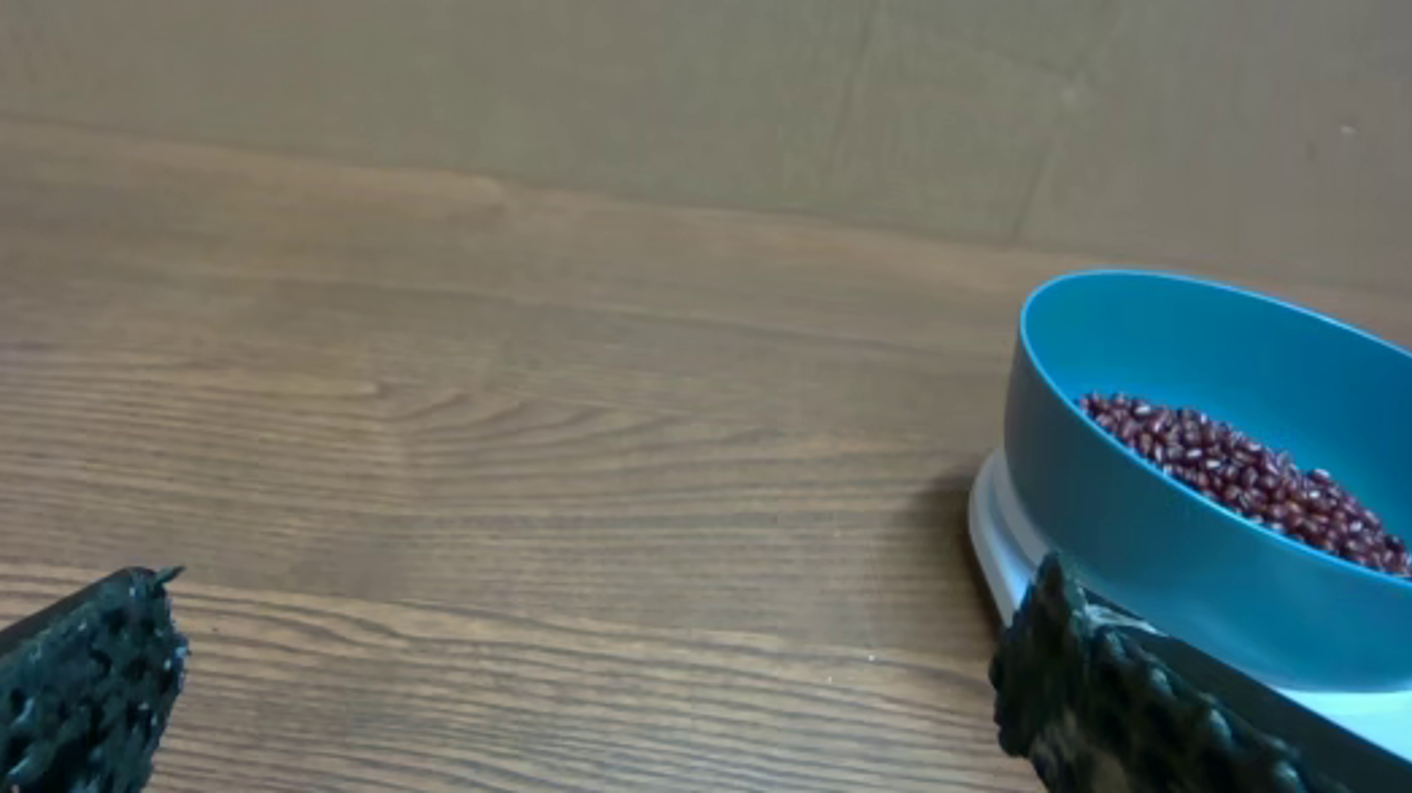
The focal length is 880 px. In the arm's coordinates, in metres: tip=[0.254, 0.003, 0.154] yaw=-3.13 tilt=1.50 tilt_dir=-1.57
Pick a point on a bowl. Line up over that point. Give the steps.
Bowl: pixel (1316, 621)
Going straight down, the gripper lands: below the picture
Error right in the picture: about 0.203 m
Error up in the picture: about 0.093 m
Picture right, in the arm's axes = (cos(yaw), sin(yaw)) = (cos(-3.13), sin(-3.13)) = (-1.000, -0.012)
Picture up, in the arm's axes = (-sin(yaw), cos(yaw)) = (0.012, -1.000)
Move = error right * picture right + error up * picture up = 0.203 * (-1.000, -0.012) + 0.093 * (0.012, -1.000) = (-0.202, -0.095) m
Goal = tip + move = (0.254, 0.003) + (-0.202, -0.095) = (0.052, -0.092) m
Length of the move = sqrt((-0.202)^2 + (-0.095)^2) = 0.223 m
Already lined up (within 0.02 m)? 0.223 >= 0.02, so no
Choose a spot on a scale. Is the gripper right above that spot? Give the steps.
Scale: pixel (1410, 721)
Going straight down, the gripper lands: below the picture
Error right in the picture: about 0.281 m
Error up in the picture: about 0.110 m
Picture right, in the arm's axes = (cos(yaw), sin(yaw)) = (cos(-3.13), sin(-3.13)) = (-1.000, -0.012)
Picture up, in the arm's axes = (-sin(yaw), cos(yaw)) = (0.012, -1.000)
Move = error right * picture right + error up * picture up = 0.281 * (-1.000, -0.012) + 0.110 * (0.012, -1.000) = (-0.280, -0.113) m
Goal = tip + move = (0.254, 0.003) + (-0.280, -0.113) = (-0.026, -0.110) m
Length of the move = sqrt((-0.280)^2 + (-0.113)^2) = 0.302 m
Lined up (within 0.02 m)? 0.302 >= 0.02, so no
